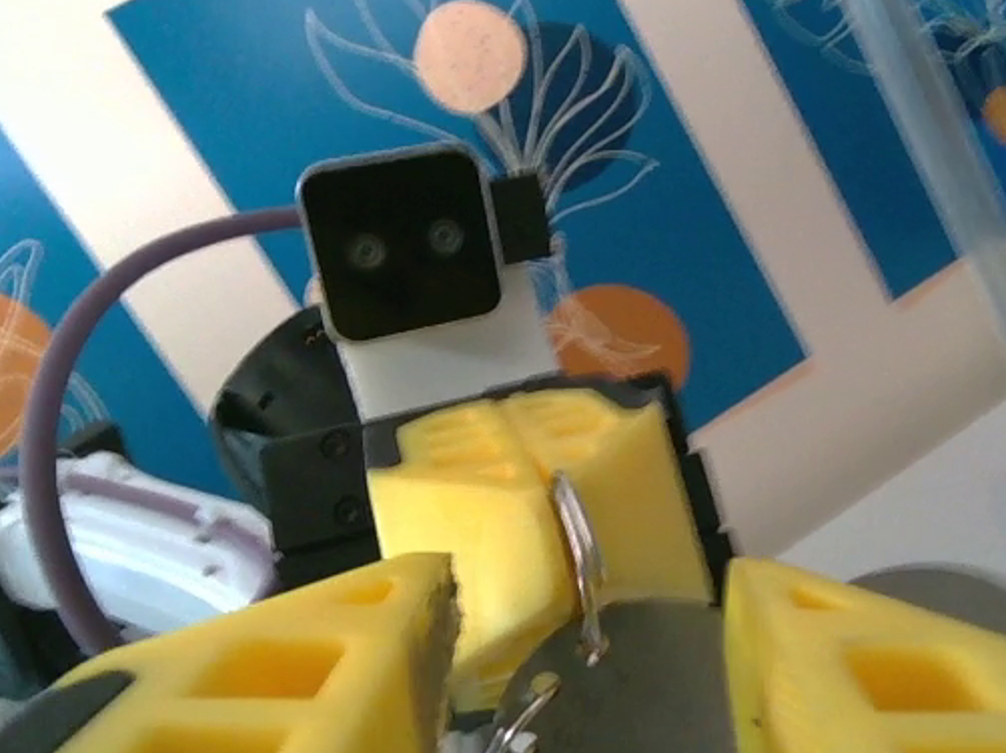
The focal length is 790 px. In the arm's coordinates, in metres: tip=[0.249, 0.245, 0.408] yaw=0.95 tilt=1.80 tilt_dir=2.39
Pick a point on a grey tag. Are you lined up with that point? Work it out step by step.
Grey tag: at (676, 695)
Spot straight below the gripper: (642, 674)
Offset right in the image: about 0.003 m
Offset up in the image: about -0.002 m
Image right, in the arm's axes = (cos(yaw), sin(yaw)) = (cos(0.95), sin(0.95)) = (0.582, 0.813)
Image up, in the arm's axes = (-sin(yaw), cos(yaw)) = (-0.813, 0.582)
Move = offset right * image right + offset up * image up = 0.003 * (0.582, 0.813) + (-0.002) * (-0.813, 0.582) = (0.003, 0.001) m
Goal = tip + move = (0.249, 0.245) + (0.003, 0.001) = (0.252, 0.246) m
Distance to move = sqrt(0.003^2 + 0.001^2) = 0.003 m
Lined up (within 0.02 m)? 0.003 < 0.02, so yes
